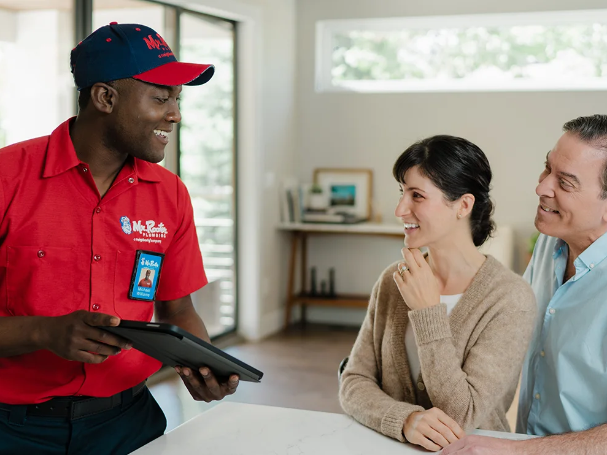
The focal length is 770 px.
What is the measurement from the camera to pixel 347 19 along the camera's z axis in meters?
6.59

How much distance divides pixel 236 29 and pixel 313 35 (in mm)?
939

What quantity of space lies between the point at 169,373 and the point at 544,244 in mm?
3392

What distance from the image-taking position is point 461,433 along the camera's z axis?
1686 millimetres

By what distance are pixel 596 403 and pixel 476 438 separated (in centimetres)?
34

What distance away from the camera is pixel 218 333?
5.84 meters

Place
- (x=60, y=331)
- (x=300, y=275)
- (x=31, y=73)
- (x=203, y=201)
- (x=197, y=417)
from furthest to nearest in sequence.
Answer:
(x=300, y=275), (x=203, y=201), (x=31, y=73), (x=197, y=417), (x=60, y=331)

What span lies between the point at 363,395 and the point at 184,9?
3.96 metres

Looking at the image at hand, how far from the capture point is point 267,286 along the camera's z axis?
625 cm

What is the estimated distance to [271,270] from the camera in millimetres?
6327

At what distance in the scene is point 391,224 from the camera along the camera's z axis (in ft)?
21.2

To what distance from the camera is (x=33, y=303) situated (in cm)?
173

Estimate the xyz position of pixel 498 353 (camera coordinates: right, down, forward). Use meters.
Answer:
(0.46, 0.30, 1.82)

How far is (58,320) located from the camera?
154 cm

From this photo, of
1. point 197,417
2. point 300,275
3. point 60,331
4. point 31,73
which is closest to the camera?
point 60,331

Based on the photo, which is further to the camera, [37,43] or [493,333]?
[37,43]

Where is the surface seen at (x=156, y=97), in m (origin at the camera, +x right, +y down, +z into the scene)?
(-0.34, -0.30, 1.79)

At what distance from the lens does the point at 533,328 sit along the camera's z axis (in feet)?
6.25

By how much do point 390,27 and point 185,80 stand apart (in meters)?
5.06

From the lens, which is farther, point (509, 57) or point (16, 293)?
point (509, 57)

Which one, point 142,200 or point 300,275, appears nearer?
point 142,200

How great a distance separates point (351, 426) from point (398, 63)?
5.16 m

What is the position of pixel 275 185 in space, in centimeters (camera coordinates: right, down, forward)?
(-23, -35, 635)
